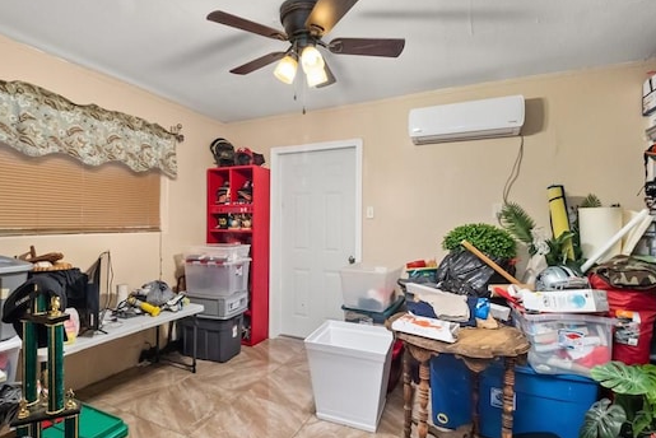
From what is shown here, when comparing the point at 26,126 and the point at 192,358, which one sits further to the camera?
the point at 192,358

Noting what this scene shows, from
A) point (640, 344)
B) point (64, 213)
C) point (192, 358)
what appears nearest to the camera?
point (640, 344)

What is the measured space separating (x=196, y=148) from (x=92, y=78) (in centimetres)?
117

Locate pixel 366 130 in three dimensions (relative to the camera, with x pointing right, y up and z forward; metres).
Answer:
(0.36, 0.87, 3.36)

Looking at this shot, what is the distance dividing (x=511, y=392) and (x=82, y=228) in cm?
293

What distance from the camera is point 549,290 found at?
6.89 feet

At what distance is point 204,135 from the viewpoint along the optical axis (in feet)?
11.9

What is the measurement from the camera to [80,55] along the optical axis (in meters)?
2.27

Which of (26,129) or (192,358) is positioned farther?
(192,358)

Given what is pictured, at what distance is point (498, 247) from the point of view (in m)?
2.57

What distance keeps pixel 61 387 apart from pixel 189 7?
74.2 inches

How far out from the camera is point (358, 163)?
3371mm

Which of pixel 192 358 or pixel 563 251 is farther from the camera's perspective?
pixel 192 358

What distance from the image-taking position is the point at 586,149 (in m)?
2.73

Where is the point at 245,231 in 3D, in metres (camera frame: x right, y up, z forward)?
(-0.89, -0.13, 3.54)

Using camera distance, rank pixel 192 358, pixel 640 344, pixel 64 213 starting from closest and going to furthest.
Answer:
pixel 640 344 < pixel 64 213 < pixel 192 358

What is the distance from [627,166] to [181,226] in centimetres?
375

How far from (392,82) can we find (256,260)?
2144 millimetres

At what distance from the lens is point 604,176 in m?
2.69

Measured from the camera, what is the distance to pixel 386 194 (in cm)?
329

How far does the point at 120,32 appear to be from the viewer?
201 centimetres

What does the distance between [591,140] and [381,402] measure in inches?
96.8

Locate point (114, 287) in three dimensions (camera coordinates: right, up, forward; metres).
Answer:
(-1.78, -0.56, 2.70)
